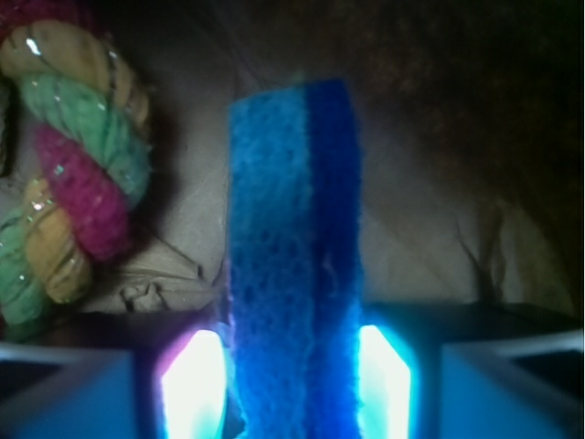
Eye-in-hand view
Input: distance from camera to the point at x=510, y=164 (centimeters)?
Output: The point at x=510, y=164 sits about 9.0 cm away.
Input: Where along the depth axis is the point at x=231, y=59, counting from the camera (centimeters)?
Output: I'd say 8.0 cm.
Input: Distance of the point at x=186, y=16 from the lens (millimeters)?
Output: 78 mm from the camera.
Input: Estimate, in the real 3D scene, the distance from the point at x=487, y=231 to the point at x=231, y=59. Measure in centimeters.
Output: Approximately 9.1 cm.
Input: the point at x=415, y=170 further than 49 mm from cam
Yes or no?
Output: yes
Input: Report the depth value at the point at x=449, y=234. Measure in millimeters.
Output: Estimated at 88 mm.
